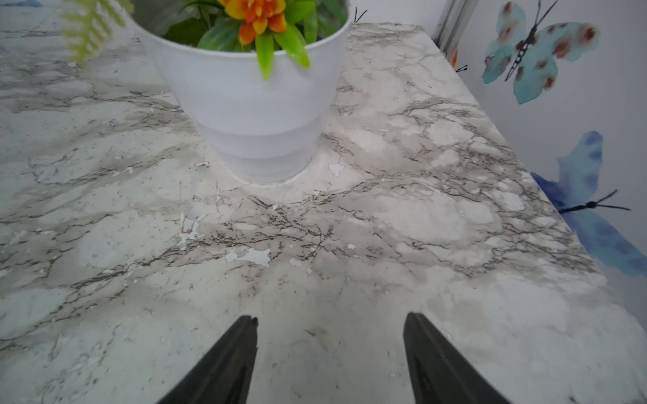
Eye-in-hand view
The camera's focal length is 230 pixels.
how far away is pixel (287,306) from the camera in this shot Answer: 157 mm
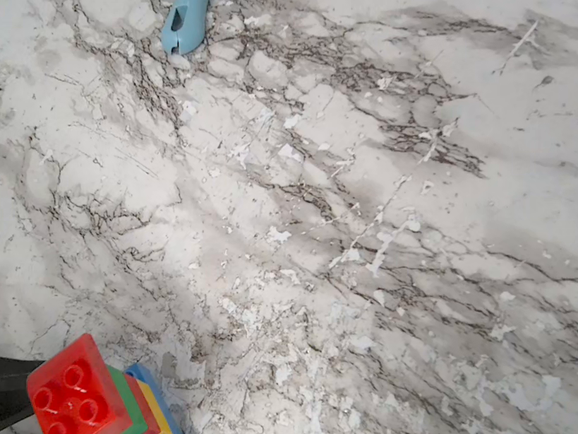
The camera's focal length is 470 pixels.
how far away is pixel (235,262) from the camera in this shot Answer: 310 mm
